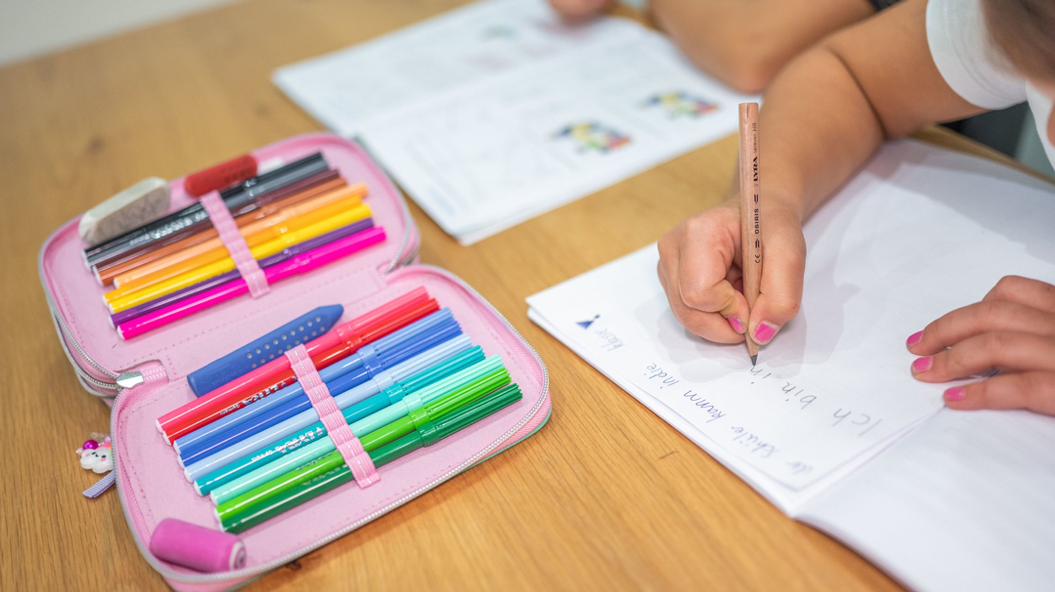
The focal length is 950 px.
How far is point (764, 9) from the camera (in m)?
0.58
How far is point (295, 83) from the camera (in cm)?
67.8
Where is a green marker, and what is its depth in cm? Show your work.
Location: (376, 456)
Edges: (224, 530), (519, 391)
Apparent span = √((519 − 224)² + (530 − 391)²) = 326 px
True span ≈ 12.8 cm
Depth = focal length × true span / apparent span = 950 × 12.8 / 326 = 37.3 cm
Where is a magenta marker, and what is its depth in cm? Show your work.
Location: (244, 288)
Edges: (117, 332), (383, 231)
Apparent span = √((383 − 117)² + (332 − 231)²) = 285 px
True span ≈ 13.3 cm
Depth = focal length × true span / apparent span = 950 × 13.3 / 285 = 44.3 cm
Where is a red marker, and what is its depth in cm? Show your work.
Location: (282, 370)
Edges: (162, 431), (434, 298)
Apparent span = √((434 − 162)² + (431 − 298)²) = 303 px
True span ≈ 12.8 cm
Depth = focal length × true span / apparent span = 950 × 12.8 / 303 = 40.1 cm
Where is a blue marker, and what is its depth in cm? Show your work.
Location: (347, 400)
Edges: (187, 476), (478, 348)
Apparent span = √((478 − 187)² + (476 − 348)²) = 318 px
True span ≈ 13.1 cm
Depth = focal length × true span / apparent span = 950 × 13.1 / 318 = 39.1 cm
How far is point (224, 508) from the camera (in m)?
0.36
